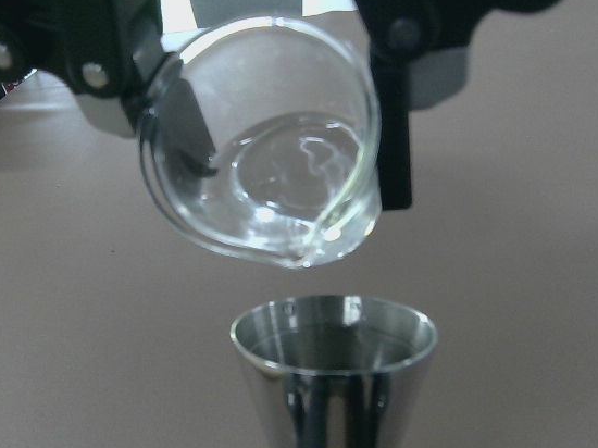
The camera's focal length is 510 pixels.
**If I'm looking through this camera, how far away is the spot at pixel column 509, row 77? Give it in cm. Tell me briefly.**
The depth is 69.6 cm.

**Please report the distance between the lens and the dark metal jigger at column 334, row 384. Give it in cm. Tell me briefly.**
I'd estimate 10.4 cm.

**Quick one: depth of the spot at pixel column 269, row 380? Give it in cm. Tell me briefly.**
It's roughly 11.0 cm from the lens.

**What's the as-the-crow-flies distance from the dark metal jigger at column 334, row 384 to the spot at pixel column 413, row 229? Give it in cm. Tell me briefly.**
Just about 35.4 cm.

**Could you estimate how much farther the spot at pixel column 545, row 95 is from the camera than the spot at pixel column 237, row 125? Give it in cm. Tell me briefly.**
by 50.1 cm

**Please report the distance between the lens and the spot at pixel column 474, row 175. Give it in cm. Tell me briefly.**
About 50.5 cm from the camera.

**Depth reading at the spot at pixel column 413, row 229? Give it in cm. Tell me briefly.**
Maybe 44.4 cm.

